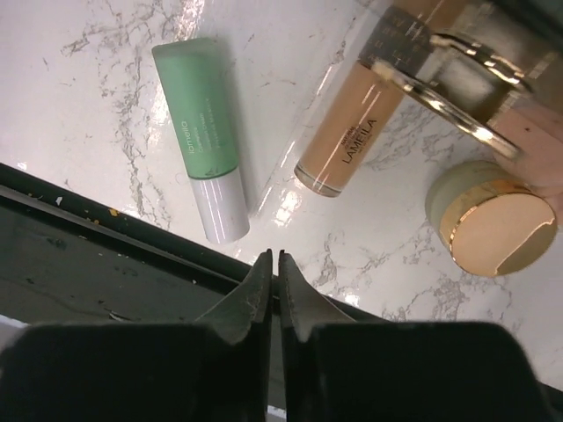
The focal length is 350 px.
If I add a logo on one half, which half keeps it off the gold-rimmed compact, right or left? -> left
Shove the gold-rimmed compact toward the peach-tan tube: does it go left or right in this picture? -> left
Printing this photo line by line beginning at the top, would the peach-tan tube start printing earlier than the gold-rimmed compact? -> yes
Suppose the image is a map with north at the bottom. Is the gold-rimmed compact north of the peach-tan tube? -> yes
